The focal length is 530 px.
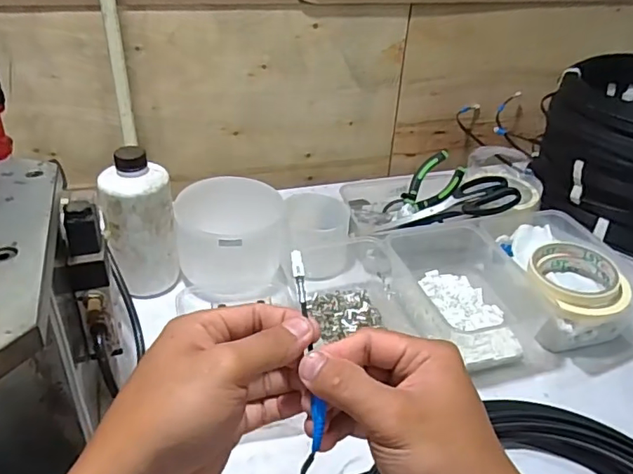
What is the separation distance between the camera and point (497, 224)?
2.226 ft

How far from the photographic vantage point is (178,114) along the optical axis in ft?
2.73

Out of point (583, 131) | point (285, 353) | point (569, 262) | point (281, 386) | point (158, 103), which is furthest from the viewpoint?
point (158, 103)

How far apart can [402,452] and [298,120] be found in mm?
724

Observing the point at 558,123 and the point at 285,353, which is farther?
the point at 558,123

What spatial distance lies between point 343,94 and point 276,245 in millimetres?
395

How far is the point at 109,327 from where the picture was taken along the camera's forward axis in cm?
42.9

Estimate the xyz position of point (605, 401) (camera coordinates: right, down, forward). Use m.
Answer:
(0.272, 0.155, 0.503)

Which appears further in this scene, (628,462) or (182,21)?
(182,21)

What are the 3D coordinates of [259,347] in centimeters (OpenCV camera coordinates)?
(-2.9, 5.5, 26.7)

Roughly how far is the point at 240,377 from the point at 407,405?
0.274ft

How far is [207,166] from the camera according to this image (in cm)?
89.3

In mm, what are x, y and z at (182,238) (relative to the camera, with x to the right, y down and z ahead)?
(-148, 1, 592)

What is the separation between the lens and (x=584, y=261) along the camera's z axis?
578mm

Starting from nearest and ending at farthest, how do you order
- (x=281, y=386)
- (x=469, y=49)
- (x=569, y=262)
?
(x=281, y=386) → (x=569, y=262) → (x=469, y=49)

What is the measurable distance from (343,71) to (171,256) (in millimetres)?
457

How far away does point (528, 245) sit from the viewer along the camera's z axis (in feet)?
2.04

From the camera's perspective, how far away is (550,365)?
54.7 centimetres

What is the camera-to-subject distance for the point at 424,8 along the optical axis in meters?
0.87

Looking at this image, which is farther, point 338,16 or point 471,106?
point 471,106

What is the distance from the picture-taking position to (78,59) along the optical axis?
74.1 cm

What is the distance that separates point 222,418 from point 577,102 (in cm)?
65.8

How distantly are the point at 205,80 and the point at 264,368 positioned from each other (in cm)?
63.9
